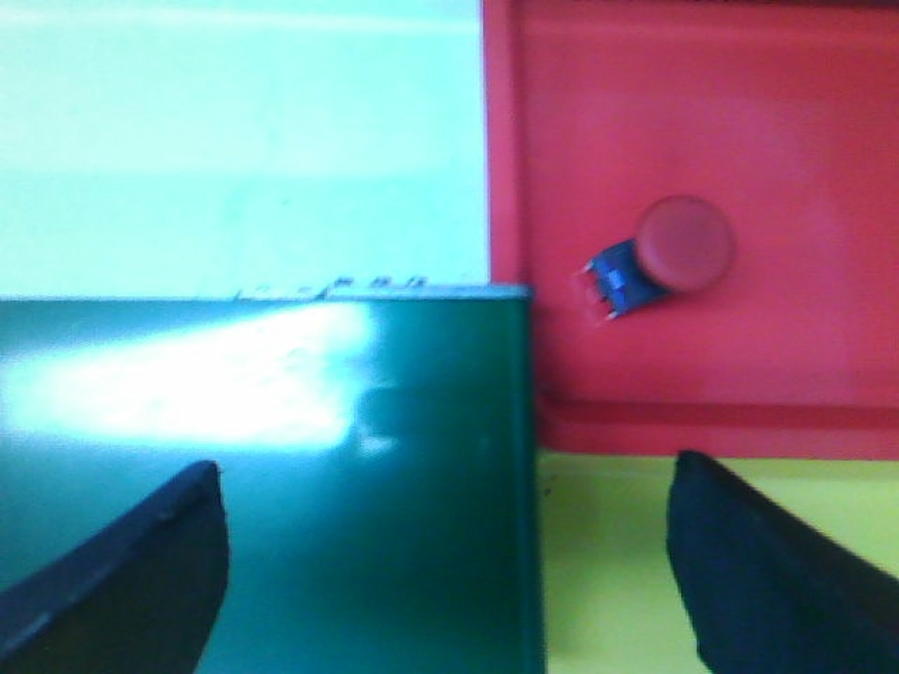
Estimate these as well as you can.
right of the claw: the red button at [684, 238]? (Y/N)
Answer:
Y.
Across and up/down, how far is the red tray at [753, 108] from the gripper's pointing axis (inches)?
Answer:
5.9 in right; 1.9 in up.
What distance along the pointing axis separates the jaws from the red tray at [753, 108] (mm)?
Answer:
Approx. 271 mm.
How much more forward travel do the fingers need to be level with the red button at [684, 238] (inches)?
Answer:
Approx. 6.2 in.
